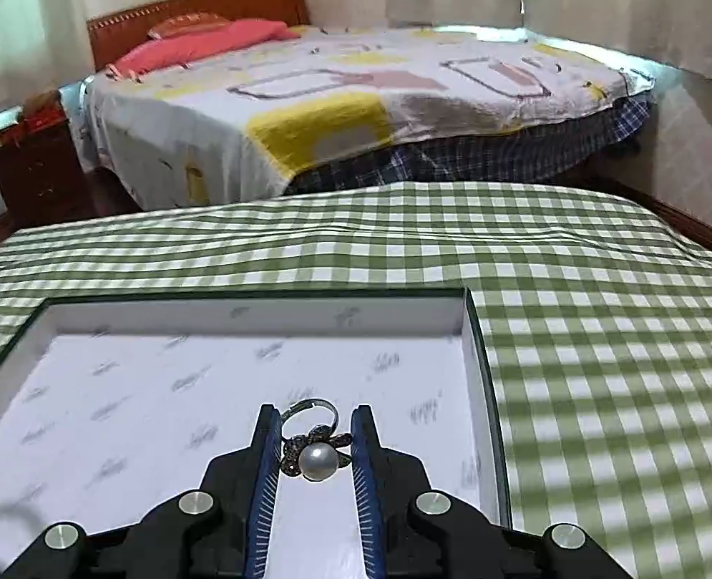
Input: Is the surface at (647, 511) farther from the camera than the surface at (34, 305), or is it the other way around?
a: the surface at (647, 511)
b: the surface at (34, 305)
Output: b
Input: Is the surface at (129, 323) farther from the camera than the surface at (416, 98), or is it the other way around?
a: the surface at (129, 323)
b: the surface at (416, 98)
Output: b
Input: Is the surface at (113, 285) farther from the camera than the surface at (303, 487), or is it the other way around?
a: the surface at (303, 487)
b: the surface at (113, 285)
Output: b
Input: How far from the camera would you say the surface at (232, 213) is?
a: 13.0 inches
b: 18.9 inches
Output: b
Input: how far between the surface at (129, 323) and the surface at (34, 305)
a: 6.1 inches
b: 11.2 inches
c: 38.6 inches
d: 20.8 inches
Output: a
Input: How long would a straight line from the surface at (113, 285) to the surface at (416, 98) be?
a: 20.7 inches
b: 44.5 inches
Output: a
